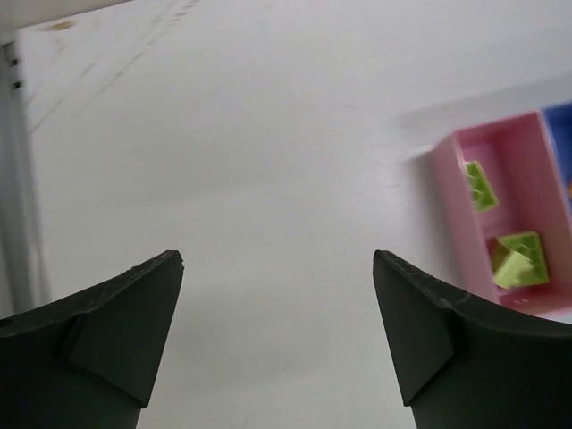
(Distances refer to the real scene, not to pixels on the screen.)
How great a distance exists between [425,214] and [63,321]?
0.343m

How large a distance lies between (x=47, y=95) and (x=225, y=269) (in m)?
0.294

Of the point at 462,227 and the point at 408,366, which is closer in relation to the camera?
the point at 408,366

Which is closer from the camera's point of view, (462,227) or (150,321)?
(150,321)

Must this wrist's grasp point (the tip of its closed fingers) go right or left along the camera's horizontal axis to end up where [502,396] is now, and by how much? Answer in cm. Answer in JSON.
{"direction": "right", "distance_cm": 4.5}

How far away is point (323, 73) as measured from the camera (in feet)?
1.238

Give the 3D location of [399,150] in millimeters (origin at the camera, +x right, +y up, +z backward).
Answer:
(117, 72, -366)

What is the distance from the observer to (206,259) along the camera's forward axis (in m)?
0.378

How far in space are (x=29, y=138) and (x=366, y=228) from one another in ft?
1.320

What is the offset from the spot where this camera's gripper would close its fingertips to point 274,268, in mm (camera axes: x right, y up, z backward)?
(-9, -36, -222)

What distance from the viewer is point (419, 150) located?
1.193ft

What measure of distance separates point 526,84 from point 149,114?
405 millimetres

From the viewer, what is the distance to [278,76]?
382 millimetres

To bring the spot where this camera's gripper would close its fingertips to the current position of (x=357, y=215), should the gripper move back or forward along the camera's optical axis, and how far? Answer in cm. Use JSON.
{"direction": "forward", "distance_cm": 21.7}

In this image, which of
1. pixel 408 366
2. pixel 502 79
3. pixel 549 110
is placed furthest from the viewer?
pixel 502 79

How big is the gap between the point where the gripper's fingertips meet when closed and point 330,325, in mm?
238

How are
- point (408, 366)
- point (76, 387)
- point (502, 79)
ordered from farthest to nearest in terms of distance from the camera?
point (502, 79) → point (408, 366) → point (76, 387)

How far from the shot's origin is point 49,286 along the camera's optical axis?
0.394 m

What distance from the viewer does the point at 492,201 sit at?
0.335 metres

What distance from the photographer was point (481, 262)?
0.291 meters

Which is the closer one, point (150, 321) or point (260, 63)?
point (150, 321)

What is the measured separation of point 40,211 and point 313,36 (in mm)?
367

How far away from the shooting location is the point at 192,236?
0.381 meters

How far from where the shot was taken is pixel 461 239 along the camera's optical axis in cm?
32.7

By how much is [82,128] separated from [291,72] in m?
0.248

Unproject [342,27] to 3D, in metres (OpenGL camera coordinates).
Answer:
(0.059, 0.210, -0.378)

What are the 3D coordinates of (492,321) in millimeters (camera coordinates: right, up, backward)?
(43, -21, -73)
